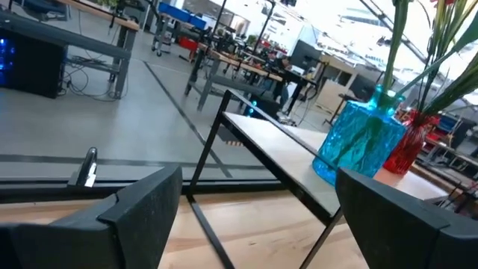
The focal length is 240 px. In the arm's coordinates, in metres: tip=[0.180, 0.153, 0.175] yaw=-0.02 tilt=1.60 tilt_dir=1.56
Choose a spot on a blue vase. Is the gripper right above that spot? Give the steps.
Blue vase: pixel (358, 142)
Spot straight below the gripper: below the image
Offset right in the image ≈ 0.112 m
Offset up in the image ≈ 0.132 m
Image right, in the arm's axes = (cos(yaw), sin(yaw)) = (cos(-0.02), sin(-0.02)) = (1.000, -0.020)
Image up, in the arm's axes = (-sin(yaw), cos(yaw)) = (0.020, 1.000)
Move = offset right × image right + offset up × image up = 0.112 × (1.000, -0.020) + 0.132 × (0.020, 1.000) = (0.115, 0.130) m
Target = tip + move = (0.180, 0.153) + (0.115, 0.130) = (0.295, 0.283) m
Distance to move = √(0.115² + 0.130²) = 0.174 m
Lined up (within 0.02 m)? 0.174 ≥ 0.02, so no
